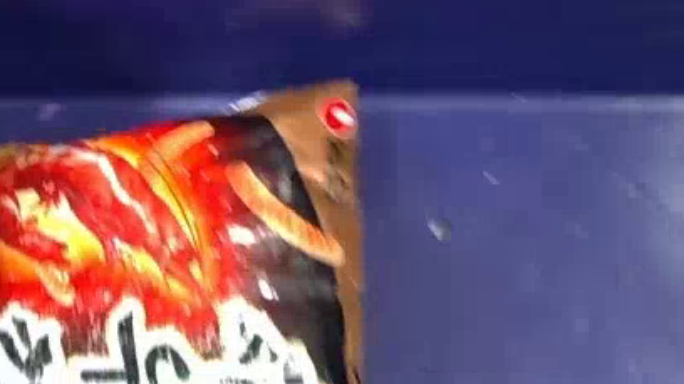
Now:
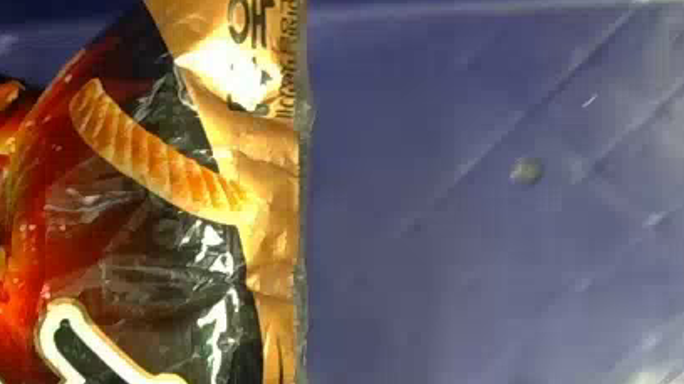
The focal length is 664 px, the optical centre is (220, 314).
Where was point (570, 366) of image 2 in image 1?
[469, 381]
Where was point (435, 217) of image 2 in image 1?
[368, 259]
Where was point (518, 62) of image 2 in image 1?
[438, 145]
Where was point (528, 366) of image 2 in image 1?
[436, 379]
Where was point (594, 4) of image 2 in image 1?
[496, 105]
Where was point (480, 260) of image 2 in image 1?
[402, 294]
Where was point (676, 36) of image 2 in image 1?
[556, 132]
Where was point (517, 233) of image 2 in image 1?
[431, 275]
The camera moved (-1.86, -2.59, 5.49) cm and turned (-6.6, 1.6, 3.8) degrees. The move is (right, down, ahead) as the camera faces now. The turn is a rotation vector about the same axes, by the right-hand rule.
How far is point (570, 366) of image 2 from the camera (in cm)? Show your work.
Match in image 1: (469, 381)
Lens distortion: small
Corrected for the turn = (469, 381) rotated by (6.6, -1.6, -3.8) degrees = (449, 288)
Disparity in x = 449 − 570 = -121 px
Pixels from centre = 449 − 220 = 229 px
Depth = (focal length × move right − pixels from centre × move ahead) / disparity = (664 × (-1.86) − 229 × 5.49) / (-121) = (-1235.04 − 1257.21) / (-121) = -2492.25 / (-121) = 20.6 cm
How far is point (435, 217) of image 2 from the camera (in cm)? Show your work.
Match in image 1: (368, 259)
Lens distortion: small
Corrected for the turn = (368, 259) rotated by (6.6, -1.6, -3.8) degrees = (344, 172)
Disparity in x = 344 − 435 = -91 px
Pixels from centre = 344 − 220 = 124 px
Depth = (focal length × move right − pixels from centre × move ahead) / disparity = (664 × (-1.86) − 124 × 5.49) / (-91) = (-1235.04 − 680.76) / (-91) = -1915.8 / (-91) = 21.1 cm
